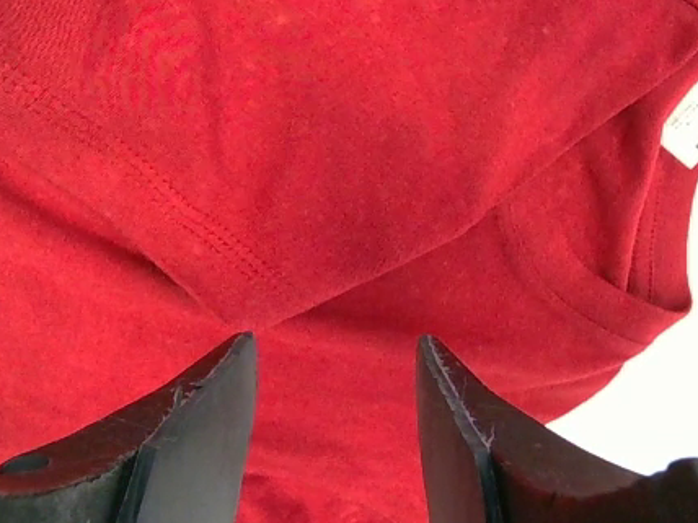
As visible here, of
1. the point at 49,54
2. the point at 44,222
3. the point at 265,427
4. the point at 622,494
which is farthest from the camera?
the point at 265,427

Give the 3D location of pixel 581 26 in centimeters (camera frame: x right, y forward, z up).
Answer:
(7.9, 21.6, 8.0)

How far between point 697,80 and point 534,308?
0.344 feet

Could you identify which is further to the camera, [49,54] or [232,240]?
[232,240]

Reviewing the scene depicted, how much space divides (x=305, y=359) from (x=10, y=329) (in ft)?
0.344

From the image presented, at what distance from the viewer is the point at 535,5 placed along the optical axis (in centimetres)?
21.0

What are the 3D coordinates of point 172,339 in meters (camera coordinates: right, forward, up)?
(-0.065, 0.234, -0.029)

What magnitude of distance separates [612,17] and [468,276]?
10.4cm

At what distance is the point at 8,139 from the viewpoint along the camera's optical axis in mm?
192

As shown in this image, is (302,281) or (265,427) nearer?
(302,281)

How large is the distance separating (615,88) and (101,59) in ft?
0.563

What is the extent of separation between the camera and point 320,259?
23.1cm

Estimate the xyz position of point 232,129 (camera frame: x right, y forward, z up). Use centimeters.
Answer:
(-3.6, 20.2, 4.1)

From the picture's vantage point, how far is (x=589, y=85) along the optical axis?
22.5 cm

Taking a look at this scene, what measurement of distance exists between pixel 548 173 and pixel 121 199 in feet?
0.496

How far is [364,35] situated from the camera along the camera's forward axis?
19.8cm

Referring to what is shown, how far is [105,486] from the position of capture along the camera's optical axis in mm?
66

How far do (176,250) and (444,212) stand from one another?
95mm

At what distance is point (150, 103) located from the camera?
19.6 cm

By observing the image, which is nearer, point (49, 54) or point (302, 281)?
point (49, 54)

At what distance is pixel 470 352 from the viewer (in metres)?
0.266

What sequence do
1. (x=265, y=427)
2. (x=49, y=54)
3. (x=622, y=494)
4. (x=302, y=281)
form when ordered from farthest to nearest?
1. (x=265, y=427)
2. (x=302, y=281)
3. (x=49, y=54)
4. (x=622, y=494)

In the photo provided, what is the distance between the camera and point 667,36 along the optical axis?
0.222 m
